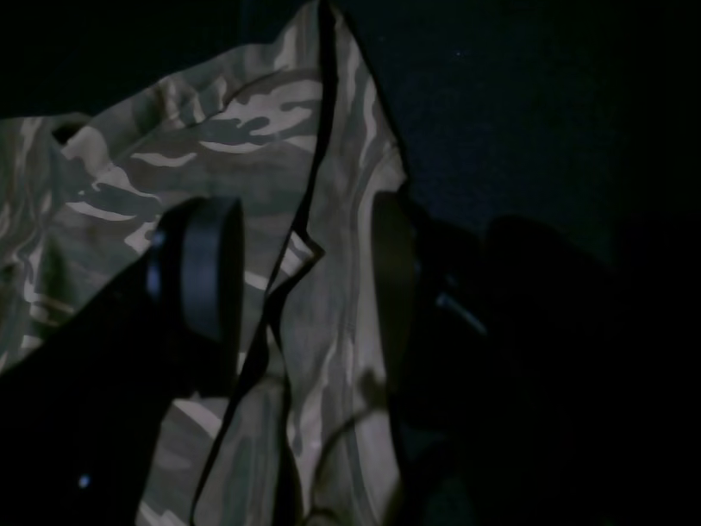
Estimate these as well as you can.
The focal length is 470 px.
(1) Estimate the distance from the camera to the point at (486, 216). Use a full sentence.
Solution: The camera sees the point at (486, 216) at a depth of 0.216 meters.
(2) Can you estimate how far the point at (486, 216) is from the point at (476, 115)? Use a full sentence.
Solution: Between the point at (476, 115) and the point at (486, 216), the distance is 0.051 meters.
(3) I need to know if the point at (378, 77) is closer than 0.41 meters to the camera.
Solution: Yes.
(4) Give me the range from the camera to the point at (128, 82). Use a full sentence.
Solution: The depth of the point at (128, 82) is 0.313 meters.
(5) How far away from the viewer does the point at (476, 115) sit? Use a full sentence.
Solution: Relative to the camera, the point at (476, 115) sits at a depth of 0.229 meters.
